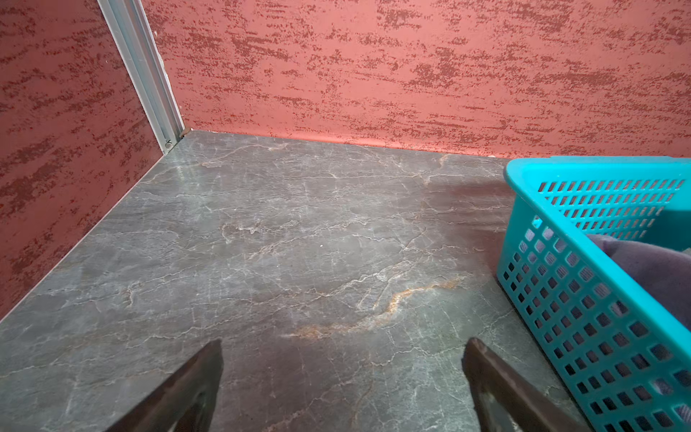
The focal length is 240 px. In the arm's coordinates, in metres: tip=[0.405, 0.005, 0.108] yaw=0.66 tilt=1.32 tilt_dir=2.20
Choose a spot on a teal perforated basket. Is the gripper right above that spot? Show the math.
Teal perforated basket: pixel (613, 341)
Going straight down, the gripper lands at: (329, 415)
Offset right in the image ≈ 0.160 m
Offset up in the image ≈ 0.020 m
Image right, in the arm's axes = (cos(yaw), sin(yaw)) = (cos(0.66), sin(0.66)) = (0.790, 0.613)
Image up, in the arm's axes = (-sin(yaw), cos(yaw)) = (-0.613, 0.790)
Move = offset right × image right + offset up × image up = 0.160 × (0.790, 0.613) + 0.020 × (-0.613, 0.790) = (0.114, 0.114) m
New position = tip + move = (0.405, 0.005) + (0.114, 0.114) = (0.519, 0.119) m
Distance to move = √(0.114² + 0.114²) = 0.161 m
Lined up (within 0.02 m)? 0.161 ≥ 0.02, so no
